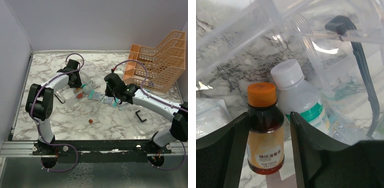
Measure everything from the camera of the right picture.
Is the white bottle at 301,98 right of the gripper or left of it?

right

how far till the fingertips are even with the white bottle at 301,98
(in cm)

1.1 centimetres

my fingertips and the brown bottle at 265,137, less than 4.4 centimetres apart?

yes

